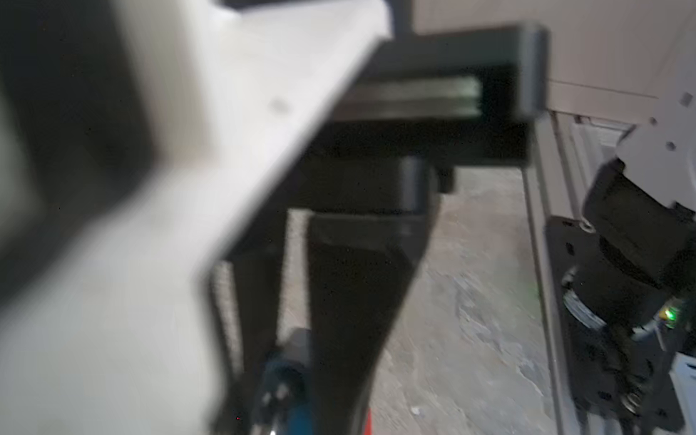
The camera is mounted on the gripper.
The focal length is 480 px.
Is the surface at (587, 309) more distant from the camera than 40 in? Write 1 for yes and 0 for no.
0
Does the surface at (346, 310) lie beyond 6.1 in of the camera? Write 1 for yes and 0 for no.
0
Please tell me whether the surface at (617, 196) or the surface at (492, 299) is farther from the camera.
the surface at (492, 299)
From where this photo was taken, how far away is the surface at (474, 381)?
17 in
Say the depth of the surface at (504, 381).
17 in
